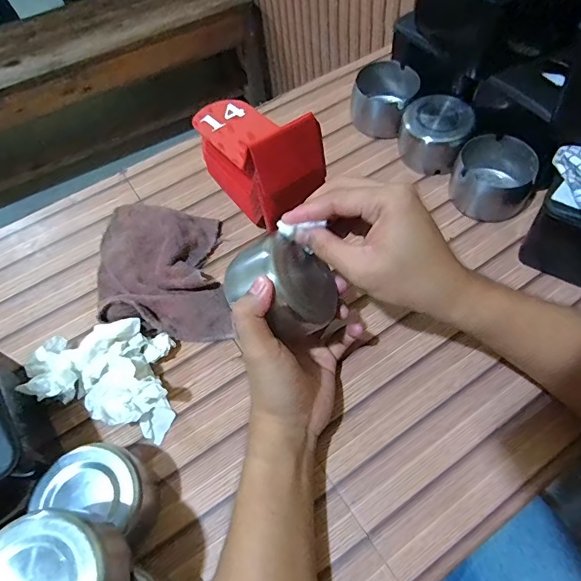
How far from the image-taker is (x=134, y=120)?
1.659 metres

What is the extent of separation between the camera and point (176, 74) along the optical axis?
158.3 cm

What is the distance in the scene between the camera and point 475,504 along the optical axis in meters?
0.325

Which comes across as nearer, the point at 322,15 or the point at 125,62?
the point at 322,15

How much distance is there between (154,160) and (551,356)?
48.6 centimetres

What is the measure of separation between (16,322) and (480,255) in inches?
19.11

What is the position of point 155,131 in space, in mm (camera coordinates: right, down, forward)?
(-501, -592, 1687)

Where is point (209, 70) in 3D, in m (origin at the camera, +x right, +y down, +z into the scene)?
(-0.278, -0.762, 1.566)

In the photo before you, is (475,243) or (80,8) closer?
(475,243)

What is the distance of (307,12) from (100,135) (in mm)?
906

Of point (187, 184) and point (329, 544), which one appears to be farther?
point (187, 184)

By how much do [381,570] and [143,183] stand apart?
1.555 feet

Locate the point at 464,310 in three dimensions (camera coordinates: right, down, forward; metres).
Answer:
(0.126, 0.015, 0.307)

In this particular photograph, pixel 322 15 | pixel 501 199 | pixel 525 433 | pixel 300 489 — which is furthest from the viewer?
pixel 322 15

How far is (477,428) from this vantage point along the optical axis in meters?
0.354

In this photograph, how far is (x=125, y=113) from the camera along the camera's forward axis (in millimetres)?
1642

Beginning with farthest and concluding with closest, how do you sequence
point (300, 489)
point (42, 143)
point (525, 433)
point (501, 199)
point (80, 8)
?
point (42, 143), point (80, 8), point (501, 199), point (525, 433), point (300, 489)

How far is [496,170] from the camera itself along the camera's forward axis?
0.499 metres

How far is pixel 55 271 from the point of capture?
487mm

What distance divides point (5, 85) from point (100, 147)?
1.547ft

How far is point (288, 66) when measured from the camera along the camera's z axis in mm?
1372

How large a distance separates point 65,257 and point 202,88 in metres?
1.311

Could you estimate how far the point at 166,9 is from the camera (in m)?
1.331
